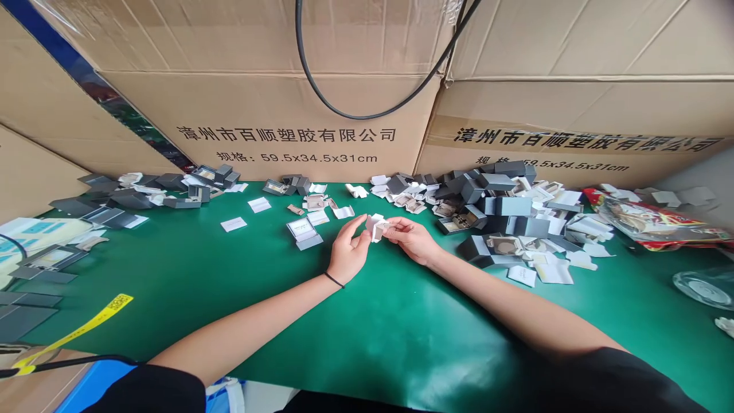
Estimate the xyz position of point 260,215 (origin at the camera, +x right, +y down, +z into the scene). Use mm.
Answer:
(-254, 25, 440)

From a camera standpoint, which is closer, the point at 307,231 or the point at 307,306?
the point at 307,306

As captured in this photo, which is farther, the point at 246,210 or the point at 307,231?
the point at 246,210

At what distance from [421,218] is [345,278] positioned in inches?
9.80

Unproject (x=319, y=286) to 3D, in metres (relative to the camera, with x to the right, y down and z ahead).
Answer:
(-0.074, 0.165, 0.288)

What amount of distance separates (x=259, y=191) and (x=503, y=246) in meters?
0.591

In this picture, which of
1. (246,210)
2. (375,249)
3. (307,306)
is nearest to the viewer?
(307,306)

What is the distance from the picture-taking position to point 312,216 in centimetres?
43.6

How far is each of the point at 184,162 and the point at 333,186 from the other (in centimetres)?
44.9

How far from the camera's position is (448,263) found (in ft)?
0.968

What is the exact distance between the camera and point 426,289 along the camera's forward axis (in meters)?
0.313

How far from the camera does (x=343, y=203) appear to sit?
1.654 ft

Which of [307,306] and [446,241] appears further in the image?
[446,241]

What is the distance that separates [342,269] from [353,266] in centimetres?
1.9

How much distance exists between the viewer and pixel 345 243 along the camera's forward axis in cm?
30.7

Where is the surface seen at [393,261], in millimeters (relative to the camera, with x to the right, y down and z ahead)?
(50, 131, 339)

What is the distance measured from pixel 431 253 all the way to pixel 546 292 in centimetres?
22.2

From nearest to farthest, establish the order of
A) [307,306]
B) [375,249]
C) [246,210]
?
[307,306]
[375,249]
[246,210]

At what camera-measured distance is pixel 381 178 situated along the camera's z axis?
0.491 m

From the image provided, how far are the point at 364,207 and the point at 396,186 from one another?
4.30 inches

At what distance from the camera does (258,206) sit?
0.459 meters

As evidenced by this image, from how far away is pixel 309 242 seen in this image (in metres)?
0.339

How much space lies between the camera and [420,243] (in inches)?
11.90
